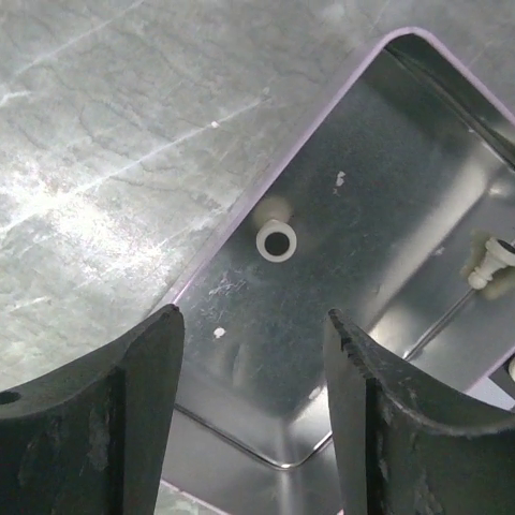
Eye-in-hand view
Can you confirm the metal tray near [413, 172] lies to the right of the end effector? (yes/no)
Yes.
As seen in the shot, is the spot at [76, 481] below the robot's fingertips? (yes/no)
Yes.
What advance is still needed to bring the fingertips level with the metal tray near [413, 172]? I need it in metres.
0.075
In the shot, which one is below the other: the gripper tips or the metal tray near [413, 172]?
The gripper tips.
